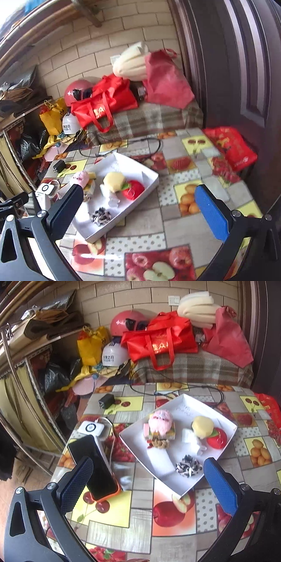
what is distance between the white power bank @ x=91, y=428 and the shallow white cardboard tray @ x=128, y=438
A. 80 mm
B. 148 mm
B
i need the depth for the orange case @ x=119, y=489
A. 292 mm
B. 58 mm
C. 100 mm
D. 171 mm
A
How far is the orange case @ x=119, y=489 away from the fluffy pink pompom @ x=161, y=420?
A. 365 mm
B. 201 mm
B
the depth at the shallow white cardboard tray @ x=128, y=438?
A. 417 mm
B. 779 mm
A
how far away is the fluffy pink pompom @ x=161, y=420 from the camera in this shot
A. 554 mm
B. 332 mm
B
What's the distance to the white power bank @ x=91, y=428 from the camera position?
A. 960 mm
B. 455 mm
B
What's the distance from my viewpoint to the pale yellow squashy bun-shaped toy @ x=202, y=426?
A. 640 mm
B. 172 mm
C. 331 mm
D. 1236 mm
C
